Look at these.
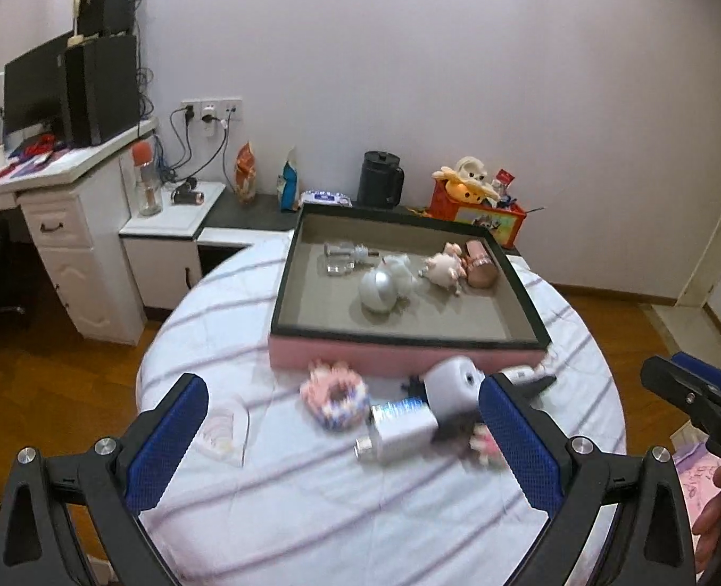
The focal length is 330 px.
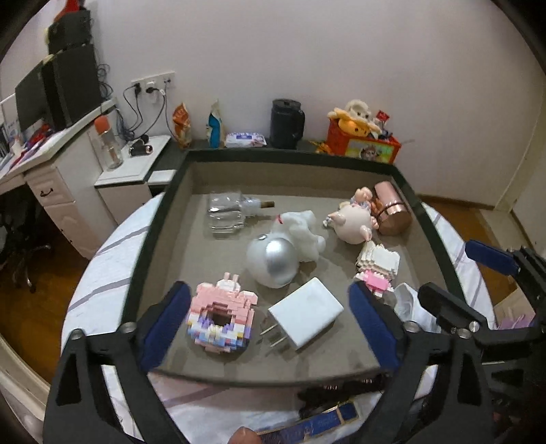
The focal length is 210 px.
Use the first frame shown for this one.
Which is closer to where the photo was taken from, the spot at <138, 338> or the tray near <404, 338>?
The tray near <404, 338>.
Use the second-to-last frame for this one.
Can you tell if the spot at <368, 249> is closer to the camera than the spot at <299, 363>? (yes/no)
No.
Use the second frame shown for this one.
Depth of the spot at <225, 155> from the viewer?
Approx. 24.4 centimetres.
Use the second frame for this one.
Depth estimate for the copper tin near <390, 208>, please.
Approx. 21.0 centimetres.
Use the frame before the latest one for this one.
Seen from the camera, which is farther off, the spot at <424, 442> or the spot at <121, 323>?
The spot at <121, 323>.
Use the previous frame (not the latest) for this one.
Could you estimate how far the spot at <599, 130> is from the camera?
Approx. 109.8 centimetres.
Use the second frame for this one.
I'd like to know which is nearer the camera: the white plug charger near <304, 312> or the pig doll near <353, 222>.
The white plug charger.
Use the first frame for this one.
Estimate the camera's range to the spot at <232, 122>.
Approx. 104.8 centimetres.
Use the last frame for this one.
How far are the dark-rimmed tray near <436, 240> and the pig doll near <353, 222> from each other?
Approx. 10.1 centimetres.
